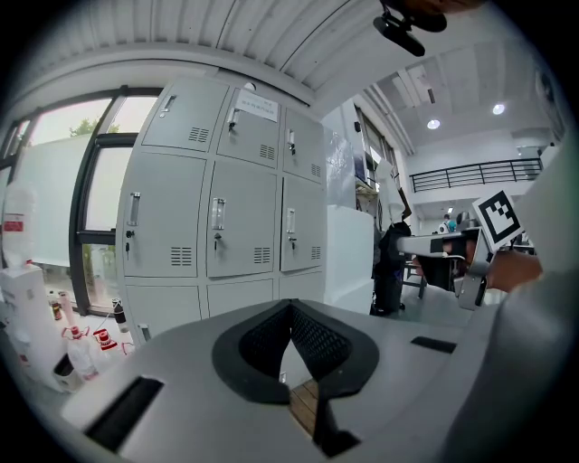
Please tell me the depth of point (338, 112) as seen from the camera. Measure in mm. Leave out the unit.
1715
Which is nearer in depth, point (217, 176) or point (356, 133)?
point (217, 176)
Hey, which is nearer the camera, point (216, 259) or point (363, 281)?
point (216, 259)
